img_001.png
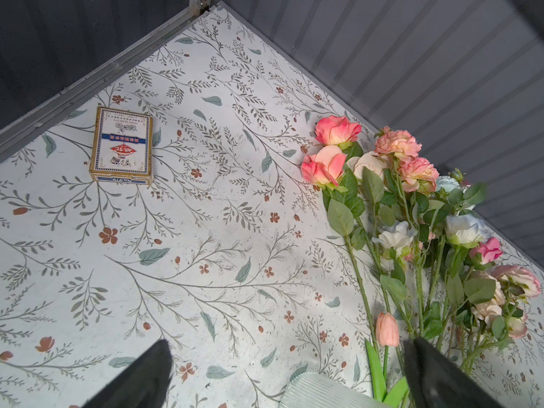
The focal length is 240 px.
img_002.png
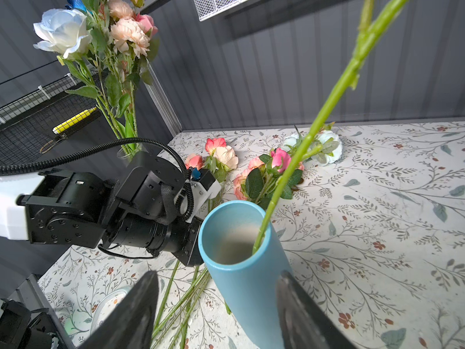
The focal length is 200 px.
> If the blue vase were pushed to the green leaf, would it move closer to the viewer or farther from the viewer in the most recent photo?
Farther.
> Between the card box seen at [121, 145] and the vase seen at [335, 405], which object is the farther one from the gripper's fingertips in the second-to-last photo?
The card box.
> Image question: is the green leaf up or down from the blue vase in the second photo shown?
Up.
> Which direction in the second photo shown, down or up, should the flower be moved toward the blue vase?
Down.
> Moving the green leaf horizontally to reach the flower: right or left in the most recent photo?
Left.
